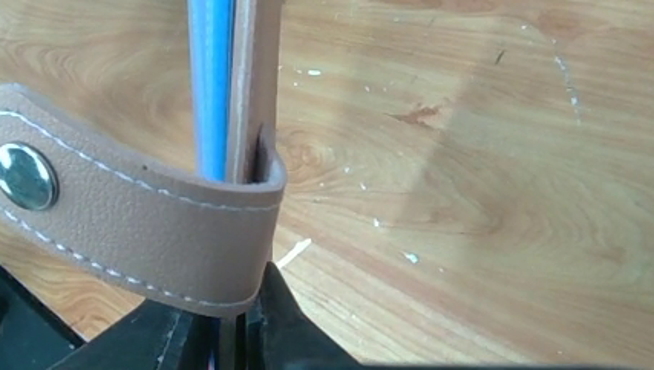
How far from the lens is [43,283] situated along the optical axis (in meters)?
0.46

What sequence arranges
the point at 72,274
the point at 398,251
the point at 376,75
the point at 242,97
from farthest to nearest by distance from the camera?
the point at 72,274
the point at 376,75
the point at 398,251
the point at 242,97

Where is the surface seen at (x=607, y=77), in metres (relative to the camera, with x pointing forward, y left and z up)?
(0.291, -0.117, 0.046)

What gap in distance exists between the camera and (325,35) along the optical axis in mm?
380

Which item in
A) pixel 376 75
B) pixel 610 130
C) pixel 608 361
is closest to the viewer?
pixel 608 361

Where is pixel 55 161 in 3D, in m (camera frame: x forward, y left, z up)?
(0.080, 0.035, 0.003)

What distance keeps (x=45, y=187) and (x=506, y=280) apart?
0.24m

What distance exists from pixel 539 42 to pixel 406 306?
0.444 ft

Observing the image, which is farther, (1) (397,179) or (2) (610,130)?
(1) (397,179)

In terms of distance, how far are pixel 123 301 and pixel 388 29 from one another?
9.17 inches

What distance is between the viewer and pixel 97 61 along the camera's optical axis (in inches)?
19.52

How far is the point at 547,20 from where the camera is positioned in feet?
1.02

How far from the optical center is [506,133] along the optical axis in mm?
307

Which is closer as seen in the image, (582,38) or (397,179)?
(582,38)

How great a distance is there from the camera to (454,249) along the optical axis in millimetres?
305

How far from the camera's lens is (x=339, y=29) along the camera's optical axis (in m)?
0.38

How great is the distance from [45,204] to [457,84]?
26.9cm

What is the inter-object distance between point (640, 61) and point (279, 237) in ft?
0.62

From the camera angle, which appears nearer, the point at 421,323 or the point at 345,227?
the point at 421,323

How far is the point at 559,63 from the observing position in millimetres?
304

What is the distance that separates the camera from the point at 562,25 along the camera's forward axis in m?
0.31

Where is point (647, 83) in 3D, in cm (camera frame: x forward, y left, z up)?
(28.2, -12.9, 4.1)

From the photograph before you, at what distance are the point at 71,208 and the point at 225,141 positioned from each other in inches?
1.10
